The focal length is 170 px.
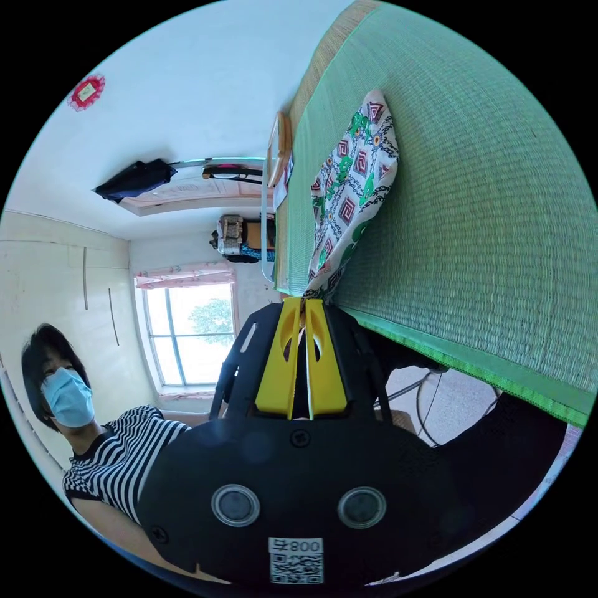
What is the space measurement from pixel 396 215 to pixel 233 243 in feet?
9.62

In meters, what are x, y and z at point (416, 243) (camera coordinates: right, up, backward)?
(0.168, 0.089, -0.213)

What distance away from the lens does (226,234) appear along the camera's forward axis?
102.98 inches

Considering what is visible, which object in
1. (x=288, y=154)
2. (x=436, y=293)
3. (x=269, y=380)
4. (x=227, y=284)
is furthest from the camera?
(x=227, y=284)

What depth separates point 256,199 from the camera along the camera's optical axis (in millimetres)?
2306

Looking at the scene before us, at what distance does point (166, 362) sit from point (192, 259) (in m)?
2.54

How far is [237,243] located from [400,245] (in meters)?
2.94

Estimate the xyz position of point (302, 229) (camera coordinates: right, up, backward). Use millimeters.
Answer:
(7, 331, -730)

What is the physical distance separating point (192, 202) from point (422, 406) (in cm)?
355.3

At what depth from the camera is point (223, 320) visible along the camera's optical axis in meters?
3.56

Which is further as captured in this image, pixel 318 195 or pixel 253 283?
pixel 253 283

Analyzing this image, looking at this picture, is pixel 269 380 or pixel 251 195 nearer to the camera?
pixel 269 380

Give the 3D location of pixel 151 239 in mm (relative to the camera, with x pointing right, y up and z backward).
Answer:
(-3195, 1388, -2752)

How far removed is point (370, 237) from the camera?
0.31 meters

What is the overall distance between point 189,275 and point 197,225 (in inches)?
39.85

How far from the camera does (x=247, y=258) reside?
3270 mm

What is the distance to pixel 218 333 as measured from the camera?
140.59 inches

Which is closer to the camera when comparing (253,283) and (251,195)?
(251,195)

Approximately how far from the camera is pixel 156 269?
9.534 feet

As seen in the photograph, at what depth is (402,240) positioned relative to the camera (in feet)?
0.78

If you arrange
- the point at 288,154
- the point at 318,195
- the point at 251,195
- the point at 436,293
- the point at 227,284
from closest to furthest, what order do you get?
1. the point at 436,293
2. the point at 318,195
3. the point at 288,154
4. the point at 251,195
5. the point at 227,284

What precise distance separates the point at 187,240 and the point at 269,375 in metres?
3.94

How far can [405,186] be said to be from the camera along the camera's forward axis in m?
0.21
